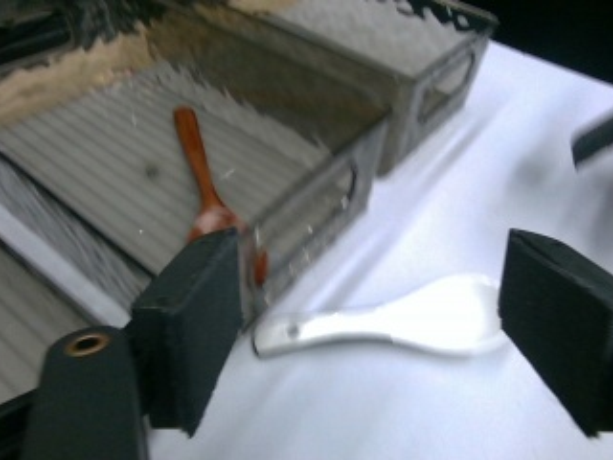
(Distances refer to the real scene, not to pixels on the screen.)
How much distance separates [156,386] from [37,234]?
217mm

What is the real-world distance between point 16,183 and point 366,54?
324 millimetres

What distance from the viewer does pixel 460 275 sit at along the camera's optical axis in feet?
0.820

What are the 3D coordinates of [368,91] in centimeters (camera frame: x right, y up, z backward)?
(3.9, 8.7, -25.7)

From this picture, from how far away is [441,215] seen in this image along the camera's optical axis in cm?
28.0

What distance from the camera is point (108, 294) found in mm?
222

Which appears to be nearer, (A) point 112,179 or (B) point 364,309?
(B) point 364,309

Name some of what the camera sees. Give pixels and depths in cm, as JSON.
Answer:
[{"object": "white spoon", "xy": [389, 321], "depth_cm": 21.3}, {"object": "bins", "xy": [217, 123], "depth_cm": 32.8}]

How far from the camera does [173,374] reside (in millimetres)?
70

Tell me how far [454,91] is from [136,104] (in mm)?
251

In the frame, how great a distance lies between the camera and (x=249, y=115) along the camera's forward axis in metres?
0.320

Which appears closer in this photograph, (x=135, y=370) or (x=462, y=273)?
(x=135, y=370)

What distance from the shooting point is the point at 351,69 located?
257mm

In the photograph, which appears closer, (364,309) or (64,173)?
(364,309)

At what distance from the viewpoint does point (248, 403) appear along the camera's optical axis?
0.195 meters

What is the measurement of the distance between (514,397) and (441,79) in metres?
0.204

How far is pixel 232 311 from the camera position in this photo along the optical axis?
0.094 m

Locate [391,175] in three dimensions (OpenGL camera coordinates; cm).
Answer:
(6.3, 4.0, -30.3)
